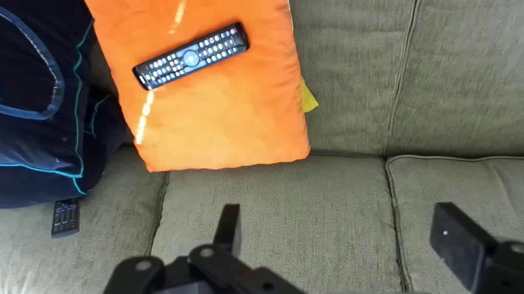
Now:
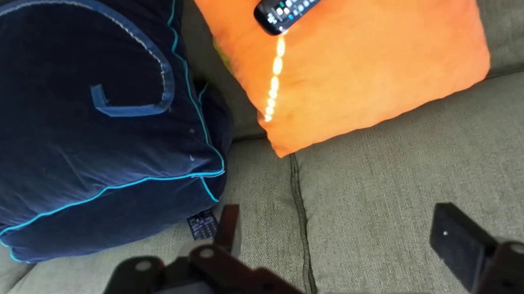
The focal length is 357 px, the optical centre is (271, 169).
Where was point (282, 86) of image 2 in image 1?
[148, 124]
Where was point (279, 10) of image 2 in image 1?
[147, 76]
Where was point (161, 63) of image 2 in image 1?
[57, 80]
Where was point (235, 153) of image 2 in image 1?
[118, 156]
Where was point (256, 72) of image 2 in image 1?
[130, 108]
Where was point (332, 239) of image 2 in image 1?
[168, 245]
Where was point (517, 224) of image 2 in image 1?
[290, 265]
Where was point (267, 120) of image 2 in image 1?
[138, 143]
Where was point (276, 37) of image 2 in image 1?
[147, 90]
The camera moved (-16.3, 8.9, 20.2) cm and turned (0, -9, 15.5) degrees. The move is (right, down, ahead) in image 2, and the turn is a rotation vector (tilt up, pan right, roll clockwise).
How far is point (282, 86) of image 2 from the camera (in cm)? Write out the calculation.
Same point in image 1: (148, 124)
Lens distortion: small
With the camera's turn undone = (148, 124) rotated by (0, 9, -15.5) degrees = (200, 152)
Disparity in x = 200 - 282 = -82 px
Pixels from centre = 200 - 271 = -71 px
Depth = (focal length · move right - pixels from centre · move ahead) / disparity = (357 · (-16.3) - (-71) · 20.2) / (-82) = (-5819.1 - (-1434.2)) / (-82) = -4384.9 / (-82) = 53.5 cm
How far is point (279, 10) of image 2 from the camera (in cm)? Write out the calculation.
Same point in image 1: (147, 76)
Lens distortion: small
With the camera's turn undone = (147, 76) rotated by (0, 9, -15.5) degrees = (187, 108)
Disparity in y = 108 - 10 = 98 px
Pixels from centre = 108 - 169 = -61 px
Depth = (focal length · move down - pixels from centre · move ahead) / disparity = (357 · 8.9 - (-61) · 20.2) / 98 = (3177.3 - (-1232.2)) / 98 = 4409.5 / 98 = 45.0 cm
